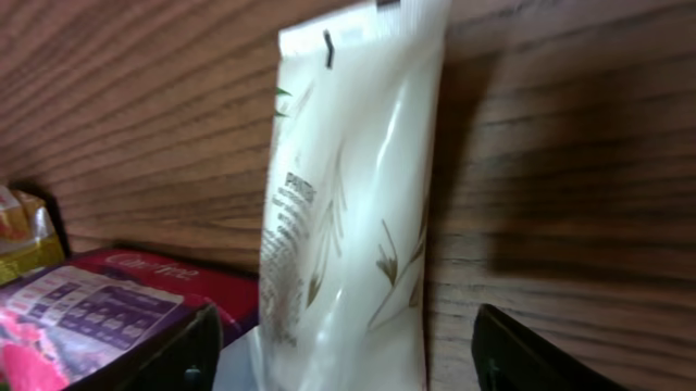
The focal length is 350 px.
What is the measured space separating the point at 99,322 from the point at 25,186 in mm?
151

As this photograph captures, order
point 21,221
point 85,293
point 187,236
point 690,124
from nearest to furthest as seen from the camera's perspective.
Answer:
point 690,124 < point 85,293 < point 187,236 < point 21,221

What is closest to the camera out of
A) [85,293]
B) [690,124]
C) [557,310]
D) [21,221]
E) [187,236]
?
[690,124]

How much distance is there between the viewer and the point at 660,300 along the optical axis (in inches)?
3.65

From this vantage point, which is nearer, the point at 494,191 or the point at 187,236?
the point at 494,191

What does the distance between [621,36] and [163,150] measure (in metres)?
0.162

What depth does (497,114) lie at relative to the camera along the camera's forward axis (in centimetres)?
9.6

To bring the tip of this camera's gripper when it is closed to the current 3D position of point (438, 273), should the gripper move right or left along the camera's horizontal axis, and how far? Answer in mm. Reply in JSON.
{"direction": "right", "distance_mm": 31}

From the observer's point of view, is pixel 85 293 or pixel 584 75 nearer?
pixel 584 75

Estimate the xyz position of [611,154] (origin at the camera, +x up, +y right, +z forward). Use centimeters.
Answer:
(1.0, 6.7, 8.8)

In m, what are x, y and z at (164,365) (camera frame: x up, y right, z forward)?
(-0.033, -0.035, 0.067)

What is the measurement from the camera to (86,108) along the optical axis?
0.168 m

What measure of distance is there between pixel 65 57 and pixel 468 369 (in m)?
0.218

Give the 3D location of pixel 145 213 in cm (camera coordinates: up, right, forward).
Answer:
(-1.0, -9.8, 17.2)

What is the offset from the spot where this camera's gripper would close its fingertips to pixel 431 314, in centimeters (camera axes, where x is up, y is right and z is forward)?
(-0.7, 3.0, 2.7)

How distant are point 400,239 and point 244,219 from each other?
8.0 centimetres

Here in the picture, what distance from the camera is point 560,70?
87mm

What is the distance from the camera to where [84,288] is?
0.457 ft

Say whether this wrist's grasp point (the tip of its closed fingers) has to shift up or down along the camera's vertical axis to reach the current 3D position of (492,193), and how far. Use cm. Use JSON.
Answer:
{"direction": "up", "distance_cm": 3.5}

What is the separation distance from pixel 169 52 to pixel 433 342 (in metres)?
0.148

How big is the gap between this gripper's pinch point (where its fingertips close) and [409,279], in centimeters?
2.1

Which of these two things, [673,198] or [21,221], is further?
[21,221]

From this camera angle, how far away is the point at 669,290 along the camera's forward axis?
91 mm

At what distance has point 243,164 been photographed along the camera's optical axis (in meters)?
0.138

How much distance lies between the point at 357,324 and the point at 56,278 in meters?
0.137

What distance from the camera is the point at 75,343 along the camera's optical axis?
117 millimetres

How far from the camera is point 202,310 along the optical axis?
0.285 feet
